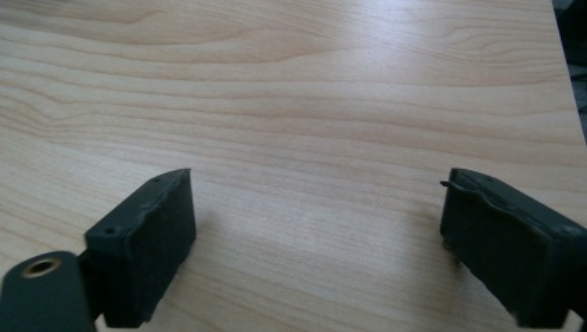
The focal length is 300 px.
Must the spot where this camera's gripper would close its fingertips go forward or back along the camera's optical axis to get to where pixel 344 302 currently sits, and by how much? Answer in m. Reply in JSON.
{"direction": "back", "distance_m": 0.022}

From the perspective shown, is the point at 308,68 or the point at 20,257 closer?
the point at 20,257

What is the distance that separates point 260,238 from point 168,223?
1.35 inches

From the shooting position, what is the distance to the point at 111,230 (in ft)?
0.195

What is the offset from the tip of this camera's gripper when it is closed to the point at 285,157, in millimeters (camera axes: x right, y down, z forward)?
(-11, -10, 2)

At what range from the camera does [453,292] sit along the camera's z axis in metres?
0.091

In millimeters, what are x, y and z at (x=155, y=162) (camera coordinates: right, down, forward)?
(-52, -1, 113)

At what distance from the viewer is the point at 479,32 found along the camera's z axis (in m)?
0.147

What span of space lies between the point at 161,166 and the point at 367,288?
0.275ft

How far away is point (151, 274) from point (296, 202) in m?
0.052

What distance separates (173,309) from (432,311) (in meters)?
0.077

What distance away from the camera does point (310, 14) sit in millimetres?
154

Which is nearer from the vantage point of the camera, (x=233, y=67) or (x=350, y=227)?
(x=350, y=227)

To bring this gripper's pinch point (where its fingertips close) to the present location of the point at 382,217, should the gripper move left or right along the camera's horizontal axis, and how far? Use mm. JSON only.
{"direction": "right", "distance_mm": 22}

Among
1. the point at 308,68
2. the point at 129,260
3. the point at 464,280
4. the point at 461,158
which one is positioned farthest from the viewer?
the point at 308,68

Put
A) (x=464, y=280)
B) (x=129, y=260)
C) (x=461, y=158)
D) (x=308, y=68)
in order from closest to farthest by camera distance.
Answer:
1. (x=129, y=260)
2. (x=464, y=280)
3. (x=461, y=158)
4. (x=308, y=68)

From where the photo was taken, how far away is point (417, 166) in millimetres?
112

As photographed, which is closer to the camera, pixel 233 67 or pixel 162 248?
pixel 162 248

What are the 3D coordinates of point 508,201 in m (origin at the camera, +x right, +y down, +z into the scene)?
(0.048, 0.008, 0.067)

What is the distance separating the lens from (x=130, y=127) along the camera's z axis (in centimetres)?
12.1

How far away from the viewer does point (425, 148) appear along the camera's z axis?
11.6 cm

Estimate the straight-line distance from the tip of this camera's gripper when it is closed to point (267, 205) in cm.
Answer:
2.0

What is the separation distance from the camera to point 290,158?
11.4 centimetres

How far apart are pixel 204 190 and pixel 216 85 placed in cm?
5.0

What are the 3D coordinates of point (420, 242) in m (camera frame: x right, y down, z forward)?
(0.042, 0.025, 0.099)

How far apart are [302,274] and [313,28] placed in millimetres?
116

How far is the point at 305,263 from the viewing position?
96 millimetres
